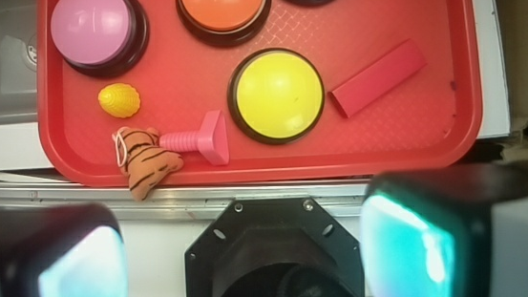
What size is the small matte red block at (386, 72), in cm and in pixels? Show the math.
Physical span ≈ 9.9 cm
Edges: (337, 106), (419, 51)
Apparent span = √((419 − 337)² + (106 − 51)²) = 99 px
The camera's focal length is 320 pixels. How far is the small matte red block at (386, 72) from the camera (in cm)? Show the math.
Distance = focal length × physical span ÷ apparent span = 320 × 9.9 ÷ 99 = 32.0 cm
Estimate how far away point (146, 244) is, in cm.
30.4
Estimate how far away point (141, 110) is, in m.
0.310
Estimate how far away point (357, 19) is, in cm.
31.3
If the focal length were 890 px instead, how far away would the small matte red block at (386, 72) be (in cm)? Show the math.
Distance = focal length × physical span ÷ apparent span = 890 × 9.9 ÷ 99 = 89.0 cm
